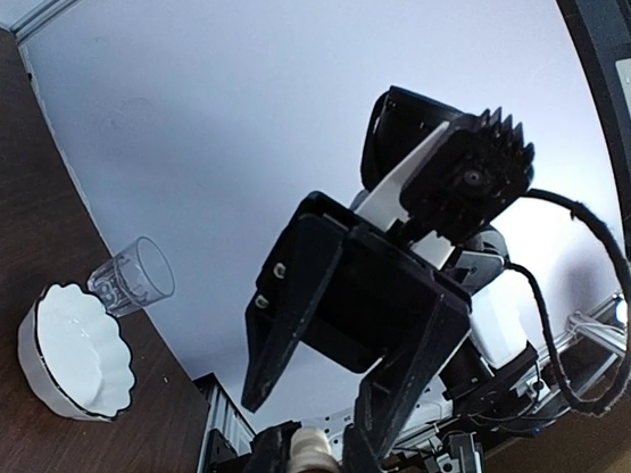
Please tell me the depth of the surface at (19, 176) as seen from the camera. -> about 14.1 inches
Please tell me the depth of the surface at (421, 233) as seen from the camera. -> about 7.1 inches
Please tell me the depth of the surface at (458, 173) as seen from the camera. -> about 5.3 inches
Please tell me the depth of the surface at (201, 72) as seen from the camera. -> about 21.2 inches
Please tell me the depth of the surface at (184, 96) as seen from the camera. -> about 21.4 inches
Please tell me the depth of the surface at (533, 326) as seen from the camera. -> about 26.7 inches
